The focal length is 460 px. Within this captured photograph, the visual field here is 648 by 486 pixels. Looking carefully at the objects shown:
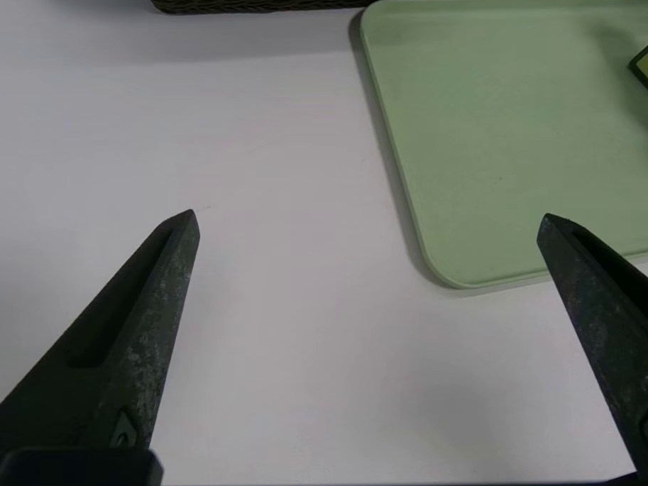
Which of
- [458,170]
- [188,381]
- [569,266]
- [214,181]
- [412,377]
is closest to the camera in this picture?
[569,266]

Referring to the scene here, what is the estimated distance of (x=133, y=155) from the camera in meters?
0.333

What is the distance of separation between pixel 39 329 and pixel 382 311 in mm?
220

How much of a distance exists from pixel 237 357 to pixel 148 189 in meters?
0.134

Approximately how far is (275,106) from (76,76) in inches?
5.95

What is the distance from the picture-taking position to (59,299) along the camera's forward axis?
0.960 feet

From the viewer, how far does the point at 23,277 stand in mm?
294

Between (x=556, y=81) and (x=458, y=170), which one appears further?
(x=556, y=81)

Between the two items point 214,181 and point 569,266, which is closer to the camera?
point 569,266

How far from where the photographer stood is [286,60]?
38.2 centimetres

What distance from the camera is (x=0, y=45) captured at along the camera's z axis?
1.143 ft

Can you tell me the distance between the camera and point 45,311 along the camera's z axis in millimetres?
289

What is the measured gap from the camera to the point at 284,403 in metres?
0.291

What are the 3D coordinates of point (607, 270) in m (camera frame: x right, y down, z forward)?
(0.065, 0.006, 0.103)

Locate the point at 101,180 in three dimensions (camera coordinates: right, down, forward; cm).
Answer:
(-15.6, -4.4, 32.4)

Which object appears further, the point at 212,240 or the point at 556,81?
the point at 556,81

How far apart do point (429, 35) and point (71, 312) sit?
36.6 cm

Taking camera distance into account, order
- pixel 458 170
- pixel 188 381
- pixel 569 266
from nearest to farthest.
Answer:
pixel 569 266, pixel 188 381, pixel 458 170

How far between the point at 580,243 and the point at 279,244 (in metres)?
0.234

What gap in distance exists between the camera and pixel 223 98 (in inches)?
14.18

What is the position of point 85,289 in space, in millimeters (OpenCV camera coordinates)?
(-154, 30, 297)

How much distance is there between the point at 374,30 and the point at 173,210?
237 millimetres

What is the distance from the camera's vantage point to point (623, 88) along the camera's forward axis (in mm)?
427
